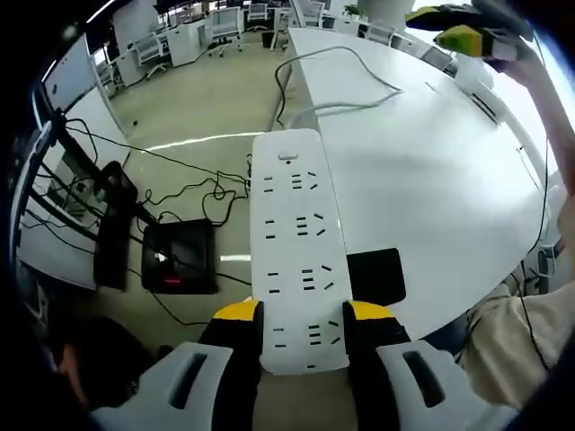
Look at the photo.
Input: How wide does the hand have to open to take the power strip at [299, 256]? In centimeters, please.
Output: ~7.2cm.
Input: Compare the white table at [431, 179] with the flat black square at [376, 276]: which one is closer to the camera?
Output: The flat black square.
